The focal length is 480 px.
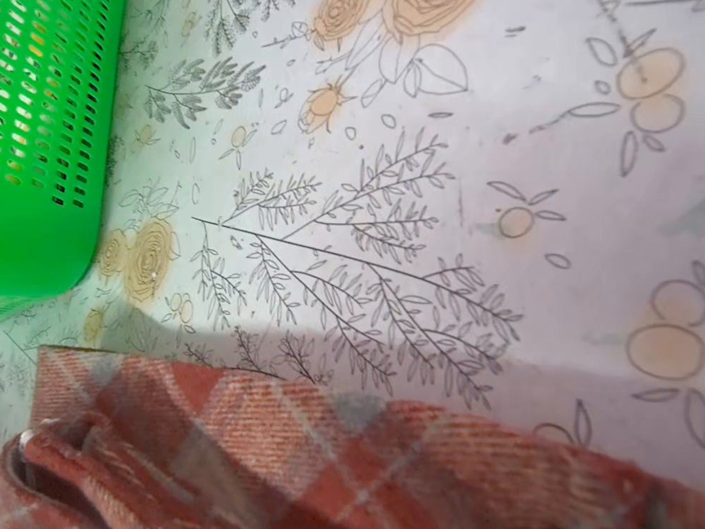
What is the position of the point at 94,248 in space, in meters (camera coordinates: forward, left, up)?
(0.274, 0.157, 0.009)

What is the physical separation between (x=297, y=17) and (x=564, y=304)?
0.526 feet

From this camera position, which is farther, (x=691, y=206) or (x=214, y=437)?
(x=214, y=437)

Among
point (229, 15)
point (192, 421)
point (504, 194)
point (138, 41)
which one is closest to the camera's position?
point (504, 194)

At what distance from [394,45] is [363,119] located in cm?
2.6

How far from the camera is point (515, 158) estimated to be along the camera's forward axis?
138mm

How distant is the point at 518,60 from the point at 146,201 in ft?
0.630

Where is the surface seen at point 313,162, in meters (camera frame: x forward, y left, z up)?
(0.183, 0.016, 0.036)

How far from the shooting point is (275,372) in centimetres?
16.8

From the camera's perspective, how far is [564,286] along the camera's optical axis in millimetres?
122

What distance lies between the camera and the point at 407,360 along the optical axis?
0.460ft

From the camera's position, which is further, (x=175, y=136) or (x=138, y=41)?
(x=138, y=41)

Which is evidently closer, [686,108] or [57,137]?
[686,108]

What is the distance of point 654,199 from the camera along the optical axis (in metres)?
0.117

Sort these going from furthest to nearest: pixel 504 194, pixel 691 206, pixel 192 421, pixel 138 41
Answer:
pixel 138 41
pixel 192 421
pixel 504 194
pixel 691 206

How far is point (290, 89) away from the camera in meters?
0.201

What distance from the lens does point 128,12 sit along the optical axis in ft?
1.074

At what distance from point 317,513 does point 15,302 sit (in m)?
0.238

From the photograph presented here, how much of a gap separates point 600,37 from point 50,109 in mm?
257

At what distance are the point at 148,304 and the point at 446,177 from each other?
15.7 centimetres

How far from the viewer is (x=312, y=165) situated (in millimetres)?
183

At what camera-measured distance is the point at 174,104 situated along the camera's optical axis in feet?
0.845

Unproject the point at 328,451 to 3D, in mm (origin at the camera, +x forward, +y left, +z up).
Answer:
(131, 7, -49)
